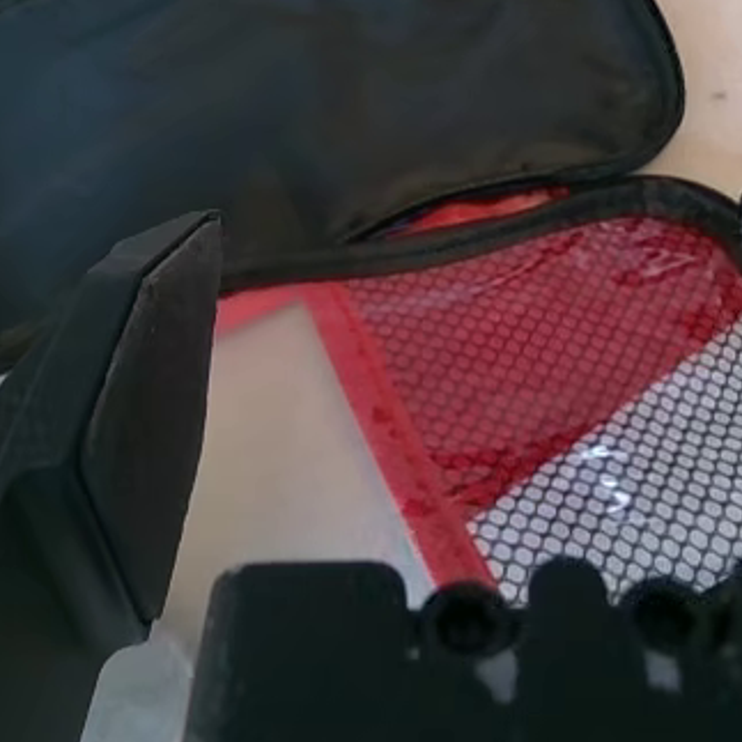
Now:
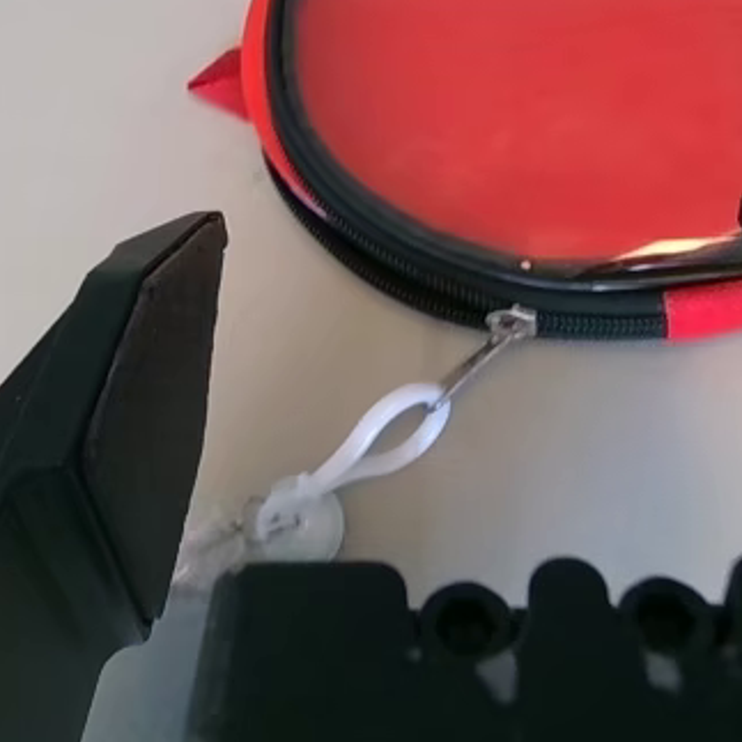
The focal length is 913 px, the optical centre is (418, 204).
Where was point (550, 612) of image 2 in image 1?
on the gripper
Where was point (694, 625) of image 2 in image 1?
on the gripper
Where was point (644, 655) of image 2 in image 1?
on the gripper
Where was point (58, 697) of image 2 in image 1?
on the gripper
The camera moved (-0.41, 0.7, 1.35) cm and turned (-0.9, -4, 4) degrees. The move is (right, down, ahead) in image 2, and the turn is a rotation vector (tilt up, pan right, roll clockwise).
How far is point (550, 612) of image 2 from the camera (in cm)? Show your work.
Same point in image 1: it moves with the camera, so can't triangulate
Depth ≈ 6.2 cm
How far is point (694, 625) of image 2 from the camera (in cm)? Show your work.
Same point in image 1: it moves with the camera, so can't triangulate
Depth ≈ 6.1 cm
